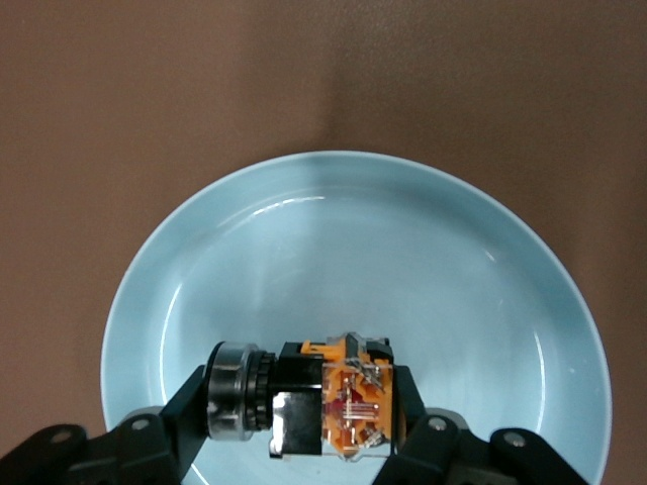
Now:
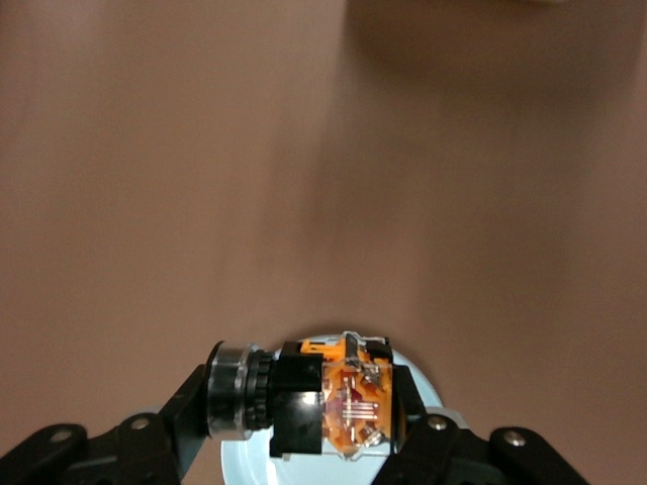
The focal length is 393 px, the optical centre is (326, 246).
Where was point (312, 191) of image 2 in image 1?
out of view
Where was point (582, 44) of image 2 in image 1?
out of view
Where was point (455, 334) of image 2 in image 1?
[602, 133]
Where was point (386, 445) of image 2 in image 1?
moved
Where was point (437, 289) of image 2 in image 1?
[558, 24]
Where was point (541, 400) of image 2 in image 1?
out of view
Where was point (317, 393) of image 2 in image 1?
moved
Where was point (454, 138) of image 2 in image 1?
out of view
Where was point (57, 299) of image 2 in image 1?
out of view
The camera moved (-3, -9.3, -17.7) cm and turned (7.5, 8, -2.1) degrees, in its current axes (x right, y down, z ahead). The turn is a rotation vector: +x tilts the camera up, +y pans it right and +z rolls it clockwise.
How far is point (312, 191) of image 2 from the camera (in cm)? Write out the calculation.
Same point in image 1: out of view, so can't triangulate
Depth ≈ 33.5 cm
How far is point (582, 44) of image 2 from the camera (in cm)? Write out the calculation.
Same point in image 1: out of view, so can't triangulate
Depth ≈ 33.6 cm
